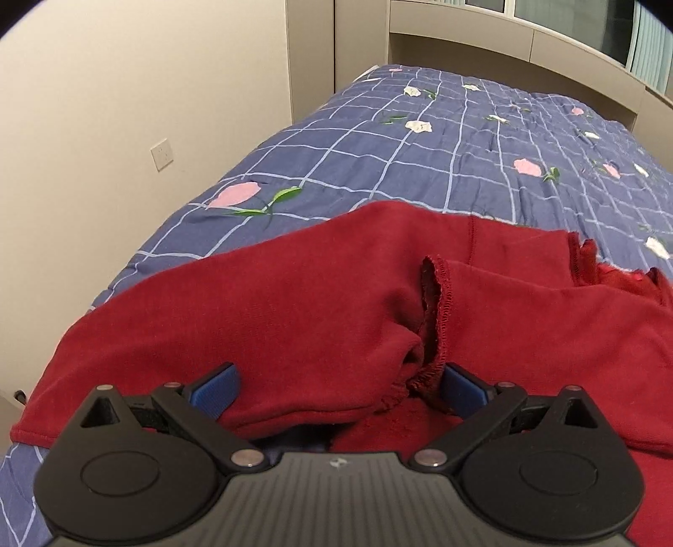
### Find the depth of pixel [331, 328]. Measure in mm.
Around 146 mm.

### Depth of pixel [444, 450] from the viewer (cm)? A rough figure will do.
Approximately 6 cm.

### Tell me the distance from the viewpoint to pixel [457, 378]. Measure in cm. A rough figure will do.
About 12 cm.

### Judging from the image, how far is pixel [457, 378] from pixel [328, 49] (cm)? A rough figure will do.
Roughly 170 cm.

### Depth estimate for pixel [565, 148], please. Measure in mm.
Close to 425 mm.

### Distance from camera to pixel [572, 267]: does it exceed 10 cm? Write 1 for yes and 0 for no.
1

